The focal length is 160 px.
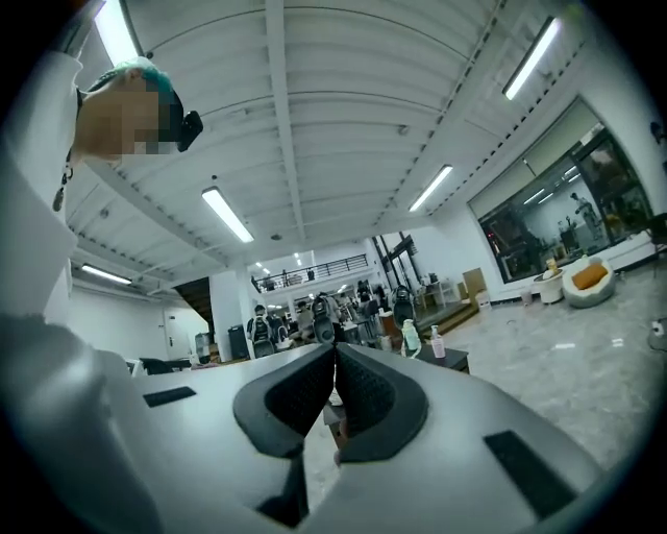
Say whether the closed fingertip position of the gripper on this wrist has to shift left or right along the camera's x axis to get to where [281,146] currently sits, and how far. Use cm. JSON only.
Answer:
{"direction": "left", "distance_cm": 48.9}

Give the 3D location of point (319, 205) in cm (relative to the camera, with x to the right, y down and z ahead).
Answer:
(-26.1, -104.9, 256.2)

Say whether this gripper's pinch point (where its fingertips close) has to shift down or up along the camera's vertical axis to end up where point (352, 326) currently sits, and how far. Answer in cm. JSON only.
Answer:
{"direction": "down", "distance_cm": 110.3}

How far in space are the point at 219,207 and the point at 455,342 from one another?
3924mm

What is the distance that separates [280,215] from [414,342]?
8.295 ft

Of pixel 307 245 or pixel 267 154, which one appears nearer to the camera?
pixel 267 154

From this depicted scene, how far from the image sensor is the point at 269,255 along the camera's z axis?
11.170ft

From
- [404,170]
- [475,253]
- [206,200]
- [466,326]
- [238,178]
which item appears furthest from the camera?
[475,253]

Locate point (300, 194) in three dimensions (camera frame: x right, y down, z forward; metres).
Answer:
(-0.504, -1.084, 2.180)

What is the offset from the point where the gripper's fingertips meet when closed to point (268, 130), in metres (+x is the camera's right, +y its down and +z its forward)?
(-0.628, -1.364, 1.056)

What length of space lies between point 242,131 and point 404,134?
1.825 meters

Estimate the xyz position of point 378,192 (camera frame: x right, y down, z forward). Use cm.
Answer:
(78.5, -135.0, 261.1)

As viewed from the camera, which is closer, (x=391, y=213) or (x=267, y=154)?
(x=267, y=154)

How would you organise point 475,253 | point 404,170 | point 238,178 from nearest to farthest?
1. point 238,178
2. point 404,170
3. point 475,253

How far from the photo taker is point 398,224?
3.948 metres

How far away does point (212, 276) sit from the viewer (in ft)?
10.790

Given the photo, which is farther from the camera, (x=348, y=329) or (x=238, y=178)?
(x=348, y=329)

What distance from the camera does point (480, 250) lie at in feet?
9.703

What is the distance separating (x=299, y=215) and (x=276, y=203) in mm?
394

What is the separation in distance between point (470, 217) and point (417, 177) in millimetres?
2001

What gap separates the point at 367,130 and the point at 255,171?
1.355m

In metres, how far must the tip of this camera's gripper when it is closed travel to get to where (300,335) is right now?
3.959

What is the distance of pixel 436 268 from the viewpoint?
4.290 m

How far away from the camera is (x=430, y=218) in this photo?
4.139 meters

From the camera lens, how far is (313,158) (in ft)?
5.370

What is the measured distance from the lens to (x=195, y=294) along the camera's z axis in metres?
3.652

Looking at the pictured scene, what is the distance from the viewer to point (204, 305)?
3.951m
